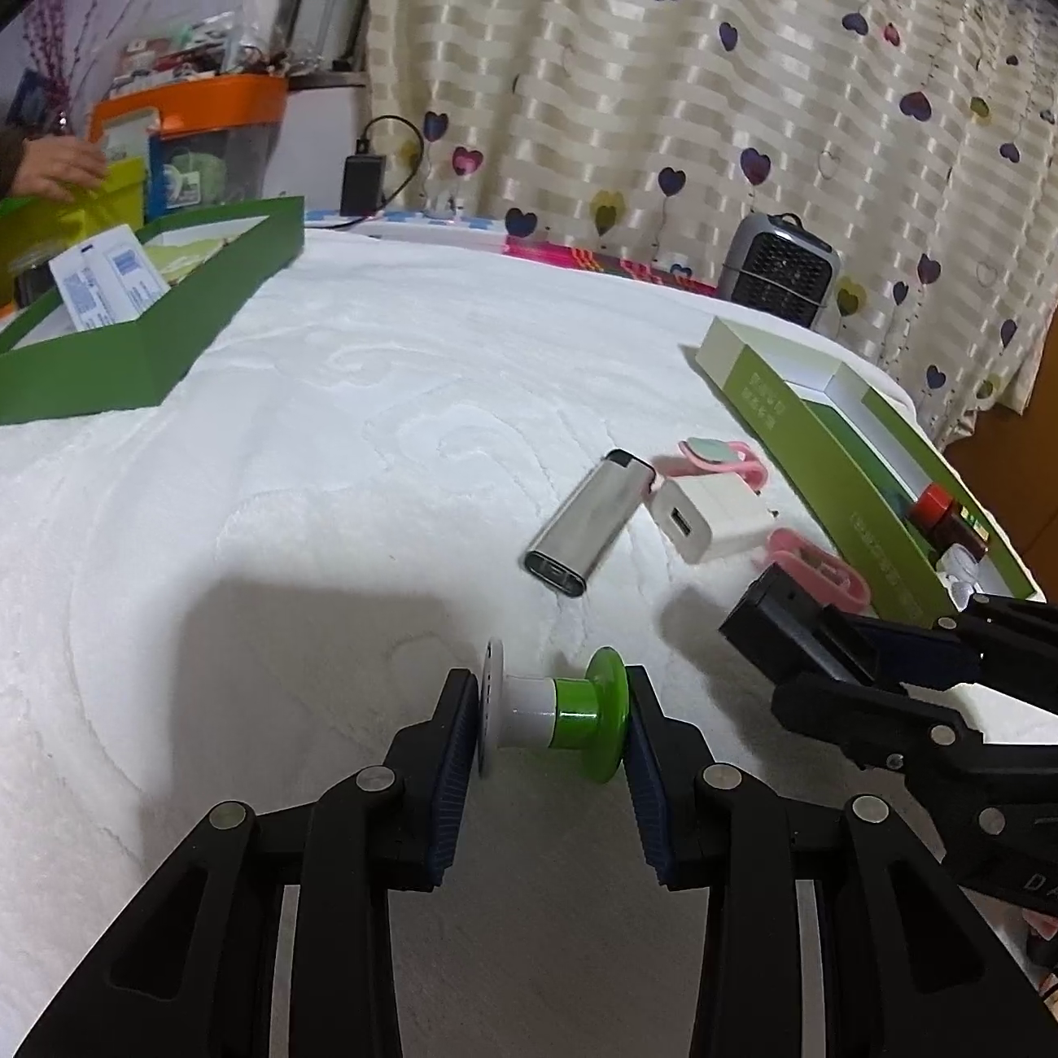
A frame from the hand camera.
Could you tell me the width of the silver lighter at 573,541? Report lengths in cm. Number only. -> 2.1
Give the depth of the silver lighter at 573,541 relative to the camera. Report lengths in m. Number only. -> 0.165
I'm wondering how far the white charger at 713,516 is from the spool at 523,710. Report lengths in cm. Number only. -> 10.9
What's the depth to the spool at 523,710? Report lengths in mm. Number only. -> 100
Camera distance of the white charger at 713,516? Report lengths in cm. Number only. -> 17.4
